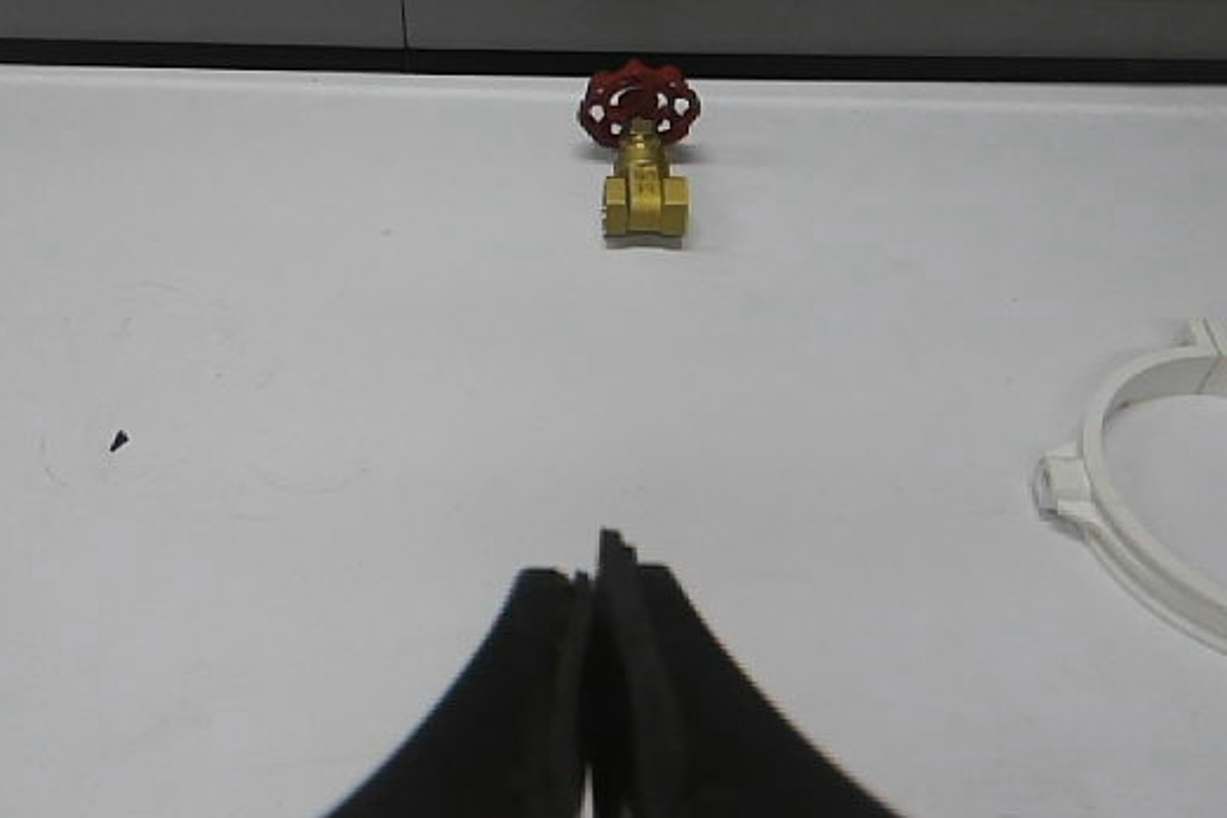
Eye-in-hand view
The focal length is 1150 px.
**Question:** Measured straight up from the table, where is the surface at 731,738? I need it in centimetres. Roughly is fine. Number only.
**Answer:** 24

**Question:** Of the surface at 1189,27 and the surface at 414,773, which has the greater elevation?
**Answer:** surface at 414,773

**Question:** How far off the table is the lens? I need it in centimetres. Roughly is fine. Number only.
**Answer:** 32

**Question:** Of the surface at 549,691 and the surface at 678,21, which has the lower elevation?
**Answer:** surface at 678,21

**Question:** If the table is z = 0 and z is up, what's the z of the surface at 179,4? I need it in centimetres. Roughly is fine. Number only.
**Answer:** 3

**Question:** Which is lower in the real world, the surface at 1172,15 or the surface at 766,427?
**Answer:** surface at 766,427

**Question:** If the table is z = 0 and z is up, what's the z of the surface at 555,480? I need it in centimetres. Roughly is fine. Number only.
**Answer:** 0

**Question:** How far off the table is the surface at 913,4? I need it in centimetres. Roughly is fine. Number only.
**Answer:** 4

